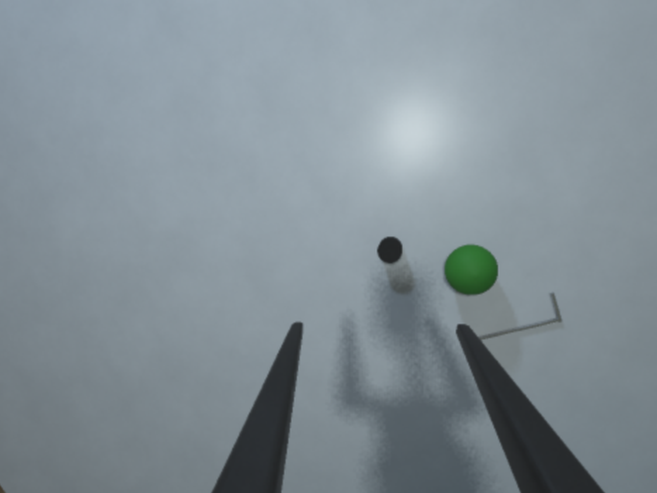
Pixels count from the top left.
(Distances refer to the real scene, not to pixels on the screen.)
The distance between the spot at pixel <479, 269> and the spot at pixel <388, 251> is 0.08 m.
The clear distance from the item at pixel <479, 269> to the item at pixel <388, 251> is 0.04 m.
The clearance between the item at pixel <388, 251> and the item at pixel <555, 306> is 0.11 m.
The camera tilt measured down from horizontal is 74 deg.
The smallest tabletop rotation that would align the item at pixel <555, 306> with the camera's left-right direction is 20 deg.
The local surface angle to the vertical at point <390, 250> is 89 deg.
